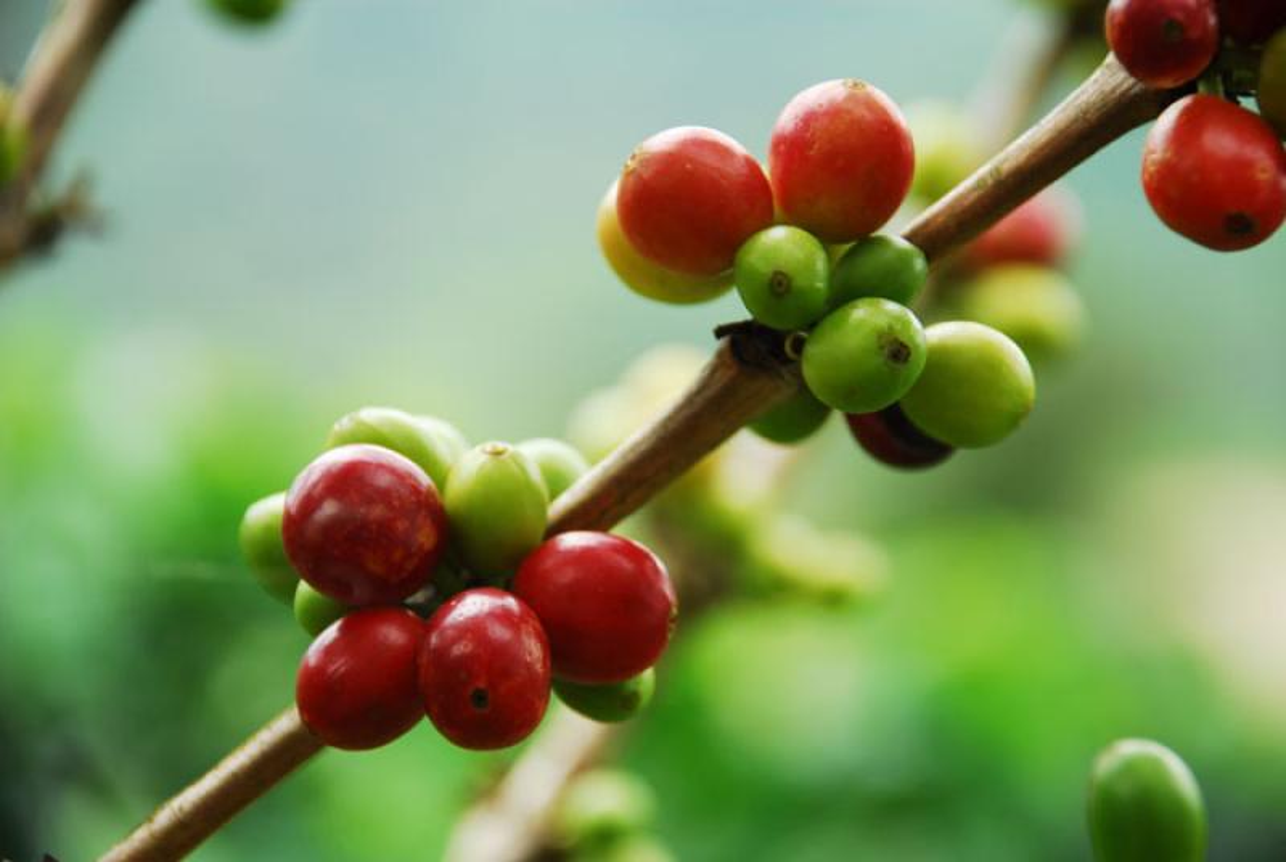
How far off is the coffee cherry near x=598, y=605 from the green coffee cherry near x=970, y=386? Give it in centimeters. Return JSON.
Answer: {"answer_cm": 4.0}
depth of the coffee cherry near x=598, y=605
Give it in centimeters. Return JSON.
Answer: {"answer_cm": 19.5}
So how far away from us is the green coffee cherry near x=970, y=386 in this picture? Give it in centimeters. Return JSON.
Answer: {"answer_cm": 19.8}
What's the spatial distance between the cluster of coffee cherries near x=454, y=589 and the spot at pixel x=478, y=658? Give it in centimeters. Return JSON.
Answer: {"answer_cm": 2.1}
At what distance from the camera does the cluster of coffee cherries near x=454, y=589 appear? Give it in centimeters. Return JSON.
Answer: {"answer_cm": 20.8}
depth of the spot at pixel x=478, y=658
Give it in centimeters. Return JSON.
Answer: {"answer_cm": 18.8}
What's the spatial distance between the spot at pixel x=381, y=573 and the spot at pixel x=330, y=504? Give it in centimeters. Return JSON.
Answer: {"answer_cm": 0.8}
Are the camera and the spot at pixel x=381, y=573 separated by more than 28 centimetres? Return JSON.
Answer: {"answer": false}
